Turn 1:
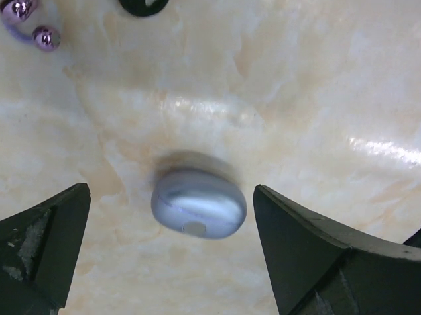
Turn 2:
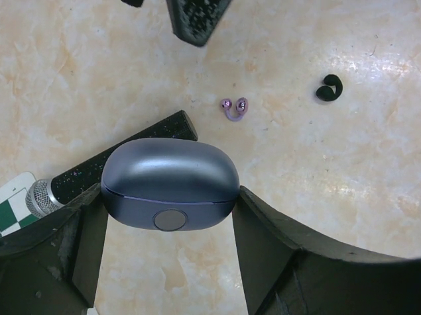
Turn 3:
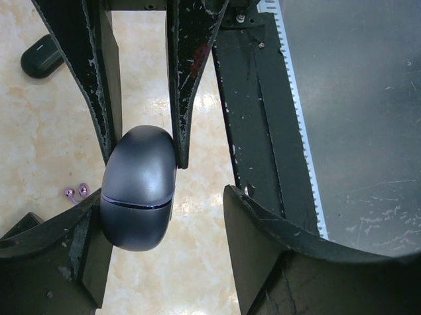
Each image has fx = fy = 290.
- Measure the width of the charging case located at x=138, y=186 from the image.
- 2.7 cm
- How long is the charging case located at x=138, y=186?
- 5.1 cm
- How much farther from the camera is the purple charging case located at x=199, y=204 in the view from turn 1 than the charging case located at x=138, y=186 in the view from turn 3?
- 7.6 cm
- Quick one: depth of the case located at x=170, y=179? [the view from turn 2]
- 11.6 cm
